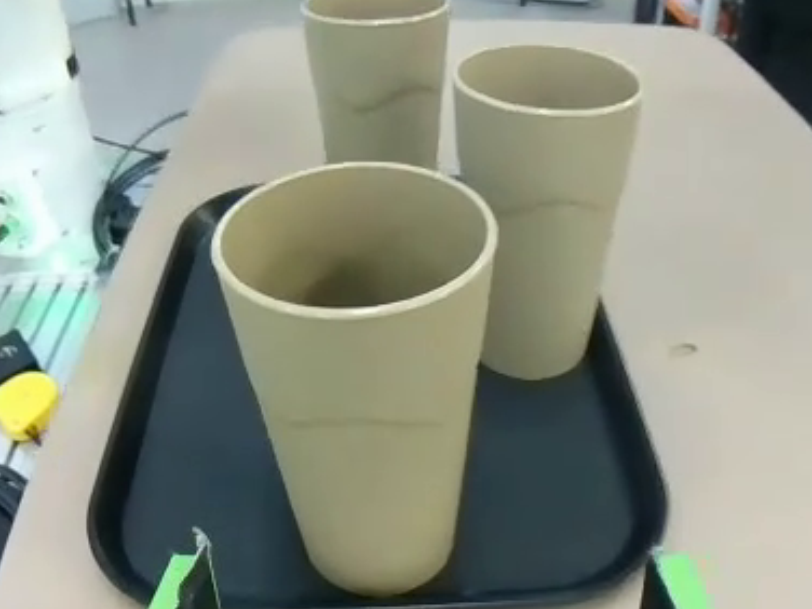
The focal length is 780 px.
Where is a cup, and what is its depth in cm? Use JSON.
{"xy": [353, 268], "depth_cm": 28.7}
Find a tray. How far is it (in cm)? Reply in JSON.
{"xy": [564, 508], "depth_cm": 34.6}
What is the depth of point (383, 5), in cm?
44.7
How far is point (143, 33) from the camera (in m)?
3.473
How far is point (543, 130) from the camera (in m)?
0.304
